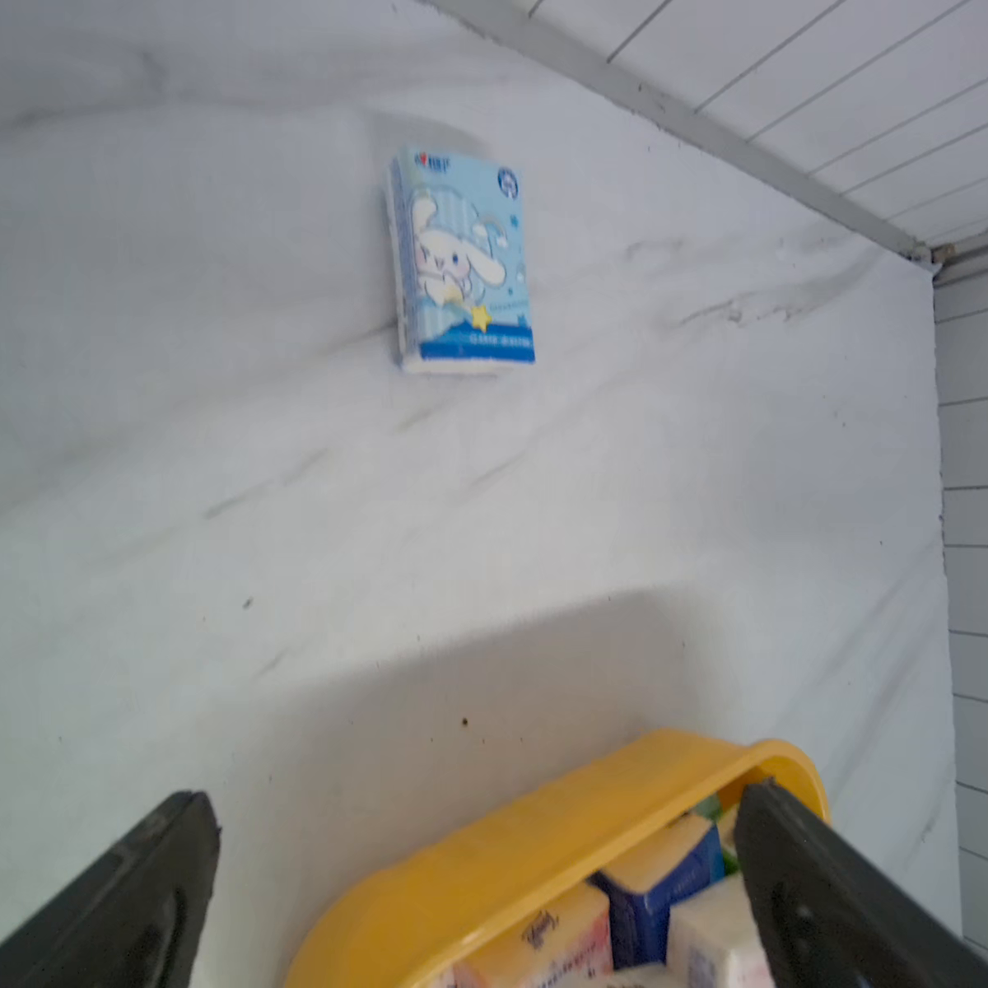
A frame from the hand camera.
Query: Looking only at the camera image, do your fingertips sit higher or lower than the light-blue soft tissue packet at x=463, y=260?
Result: Lower
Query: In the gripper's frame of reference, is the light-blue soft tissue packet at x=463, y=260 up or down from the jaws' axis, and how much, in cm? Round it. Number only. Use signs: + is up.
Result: 7
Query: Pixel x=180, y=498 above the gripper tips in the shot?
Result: Yes
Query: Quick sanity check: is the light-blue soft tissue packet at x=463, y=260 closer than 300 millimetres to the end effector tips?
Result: Yes
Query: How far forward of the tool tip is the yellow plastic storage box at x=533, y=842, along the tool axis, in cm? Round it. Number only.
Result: 6
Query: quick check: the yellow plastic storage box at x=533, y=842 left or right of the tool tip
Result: right
